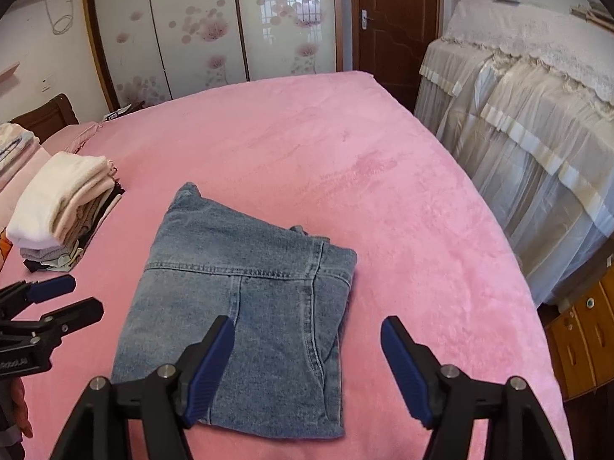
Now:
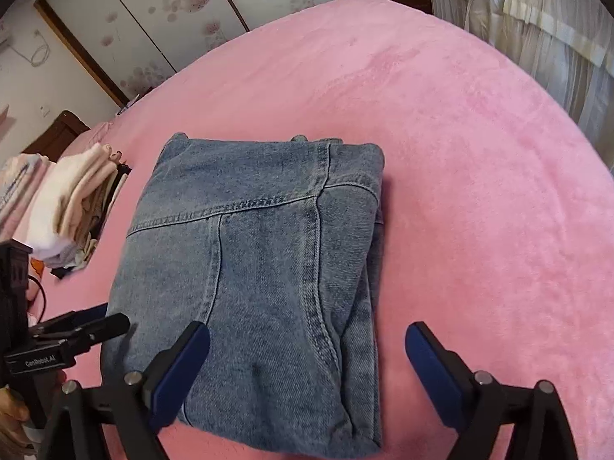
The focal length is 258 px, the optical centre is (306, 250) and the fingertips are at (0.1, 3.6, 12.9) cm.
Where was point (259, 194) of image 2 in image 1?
[270, 267]
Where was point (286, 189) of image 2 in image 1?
[290, 268]
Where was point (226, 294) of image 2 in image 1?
[241, 333]
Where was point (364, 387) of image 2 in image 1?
[335, 395]
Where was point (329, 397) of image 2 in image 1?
[320, 396]
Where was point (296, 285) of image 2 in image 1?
[299, 333]
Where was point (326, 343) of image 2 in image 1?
[318, 367]
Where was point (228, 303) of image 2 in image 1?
[244, 339]
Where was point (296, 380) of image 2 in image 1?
[297, 388]
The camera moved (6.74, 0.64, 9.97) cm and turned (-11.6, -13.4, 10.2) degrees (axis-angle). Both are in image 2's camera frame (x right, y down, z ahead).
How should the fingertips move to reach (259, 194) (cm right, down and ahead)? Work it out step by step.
Match in image 1: (270, 267)
Lens distortion: small
Corrected for the turn = (270, 267) rotated by (11.6, 13.4, -10.2) degrees = (329, 215)
Shift in x = 329 - 259 = 70 px
Pixels from centre = 329 - 306 = 23 px
Depth = (focal length * move right - pixels from centre * move ahead) / shift = (258 * 6.74 - 23 * 9.97) / 70 = (1738.92 - 229.31) / 70 = 1509.61 / 70 = 21.6 cm
Right of the camera: about -4.1 cm
Down from the camera: about -4.9 cm
From the fingertips = (right, down, depth) - fingertips = (-4.1, -4.9, 21.6) - (0.1, 3.6, 12.9) = (-4.2, -8.5, 8.7) cm
Would closing now pinch that exact spot? no
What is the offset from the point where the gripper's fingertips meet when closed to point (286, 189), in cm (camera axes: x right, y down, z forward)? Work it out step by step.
Match in image 1: (290, 268)
Lens distortion: small
Corrected for the turn = (290, 268) rotated by (11.6, 13.4, -10.2) degrees = (350, 213)
Shift in x = 350 - 286 = 64 px
Pixels from centre = 350 - 306 = 44 px
Depth = (focal length * move right - pixels from centre * move ahead) / shift = (258 * 6.74 - 44 * 9.97) / 64 = (1738.92 - 438.68) / 64 = 1300.24 / 64 = 20.3 cm
Right of the camera: about -1.7 cm
Down from the camera: about -4.9 cm
From the fingertips = (right, down, depth) - fingertips = (-1.7, -4.9, 20.3) - (0.1, 3.6, 12.9) = (-1.8, -8.5, 7.4) cm
Would closing now pinch that exact spot? no
